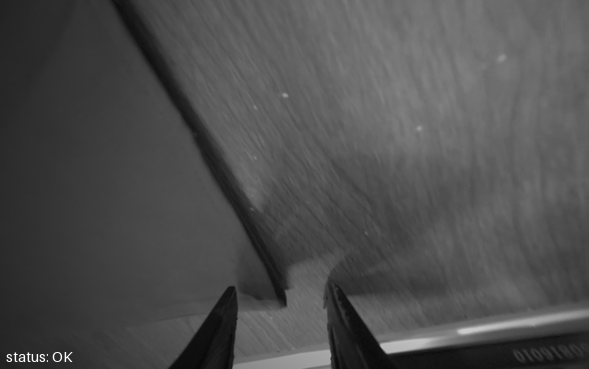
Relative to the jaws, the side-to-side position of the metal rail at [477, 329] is 8.5 cm right.
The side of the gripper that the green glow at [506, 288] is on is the right.
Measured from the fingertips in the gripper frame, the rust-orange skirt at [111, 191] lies 8.2 cm left, 4.2 cm up and 1.9 cm forward.
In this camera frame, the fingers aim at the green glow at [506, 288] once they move up.
